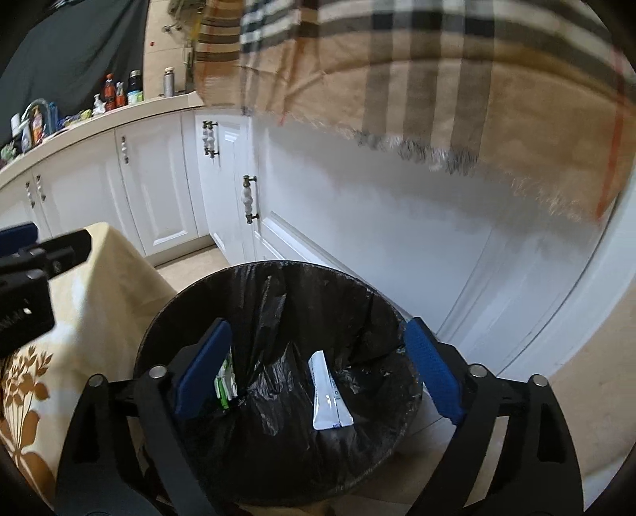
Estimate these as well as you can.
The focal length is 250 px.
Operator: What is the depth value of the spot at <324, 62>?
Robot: Depth: 19.1 cm.
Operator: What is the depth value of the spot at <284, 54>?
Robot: Depth: 21.2 cm.
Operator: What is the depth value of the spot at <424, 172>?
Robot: Depth: 21.8 cm.
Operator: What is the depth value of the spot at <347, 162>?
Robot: Depth: 29.5 cm.
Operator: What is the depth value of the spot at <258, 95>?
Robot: Depth: 28.4 cm.
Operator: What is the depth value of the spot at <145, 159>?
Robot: Depth: 77.4 cm.
